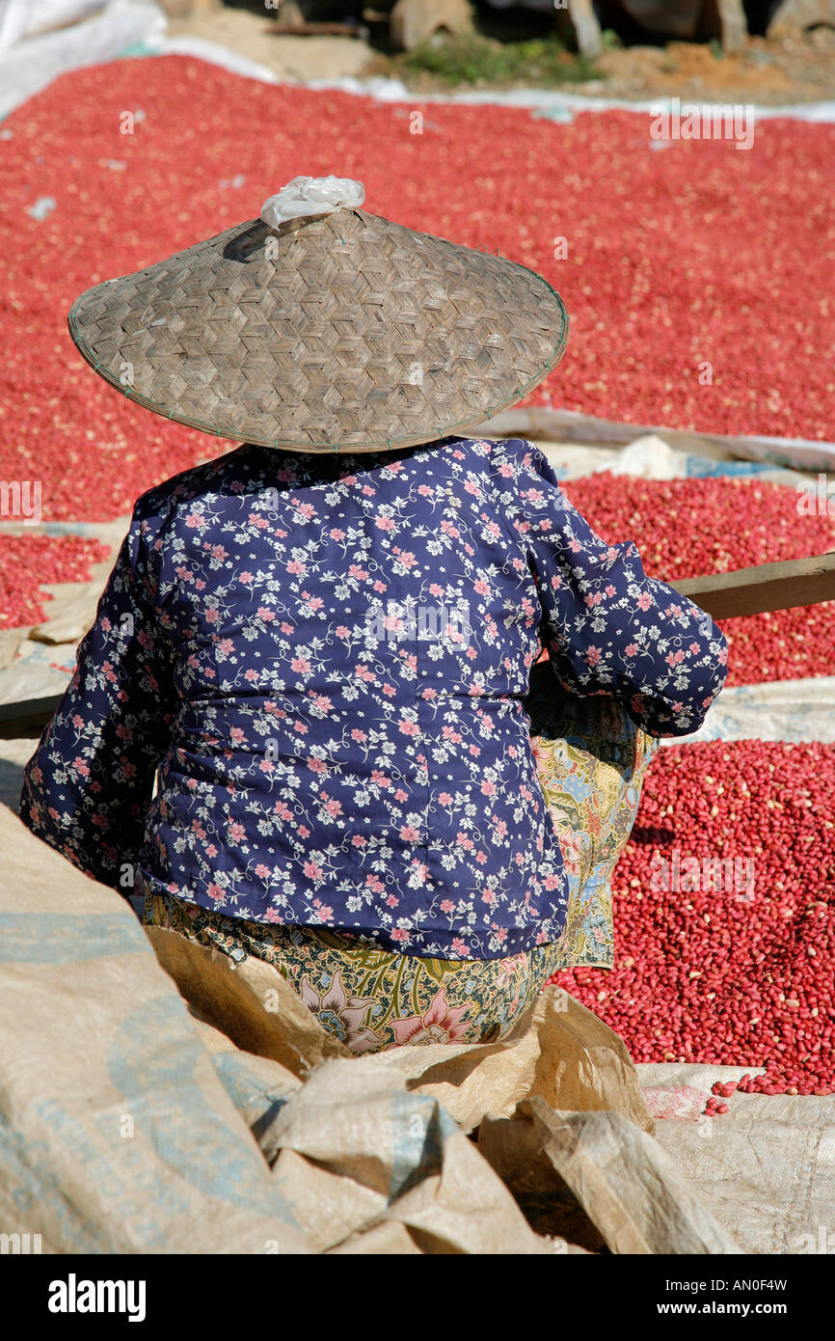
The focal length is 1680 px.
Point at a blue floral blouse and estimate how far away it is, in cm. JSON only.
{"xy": [354, 690], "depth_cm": 146.2}
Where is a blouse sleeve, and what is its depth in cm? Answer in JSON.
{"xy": [106, 734], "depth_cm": 161.6}
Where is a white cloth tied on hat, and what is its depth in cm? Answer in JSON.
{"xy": [312, 199], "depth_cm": 153.2}
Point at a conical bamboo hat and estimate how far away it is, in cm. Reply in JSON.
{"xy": [326, 336], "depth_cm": 152.9}
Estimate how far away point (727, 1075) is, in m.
1.68
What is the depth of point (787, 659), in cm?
231.3
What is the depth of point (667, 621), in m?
1.58
